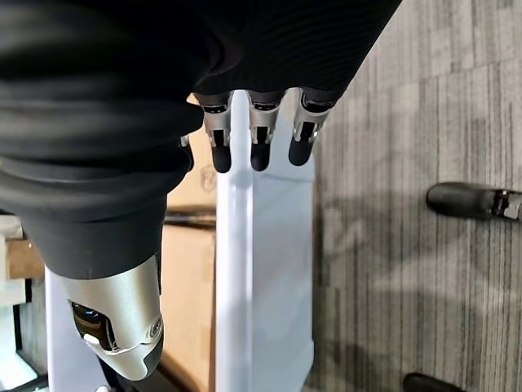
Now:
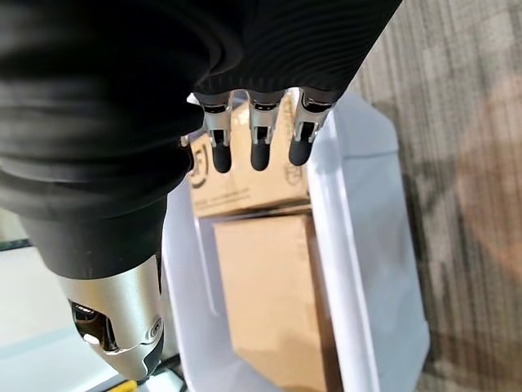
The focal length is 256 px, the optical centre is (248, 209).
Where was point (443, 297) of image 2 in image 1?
[334, 320]
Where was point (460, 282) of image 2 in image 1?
[348, 308]
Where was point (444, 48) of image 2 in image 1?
[366, 101]
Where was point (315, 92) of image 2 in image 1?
on the gripper
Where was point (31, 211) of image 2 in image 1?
on the gripper
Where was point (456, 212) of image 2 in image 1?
[353, 245]
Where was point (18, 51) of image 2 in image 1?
on the gripper
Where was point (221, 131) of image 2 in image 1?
on the gripper
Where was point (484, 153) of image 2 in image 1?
[381, 199]
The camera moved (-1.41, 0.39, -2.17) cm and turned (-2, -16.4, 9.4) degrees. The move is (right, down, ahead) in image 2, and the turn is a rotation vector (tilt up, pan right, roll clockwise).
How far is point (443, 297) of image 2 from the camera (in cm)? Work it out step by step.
Match in image 1: (334, 320)
Lens distortion: small
Corrected for the turn = (334, 320) rotated by (2, 16.4, -9.4) degrees = (445, 303)
Parallax in y = 303 − 297 = 6 px, too small to triangulate
Depth ≈ 55.6 cm
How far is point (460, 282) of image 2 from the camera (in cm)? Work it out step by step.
Match in image 1: (348, 308)
Lens distortion: small
Corrected for the turn = (348, 308) rotated by (2, 16.4, -9.4) degrees = (462, 288)
Parallax in y = 288 − 282 = 6 px, too small to triangulate
Depth ≈ 53.0 cm
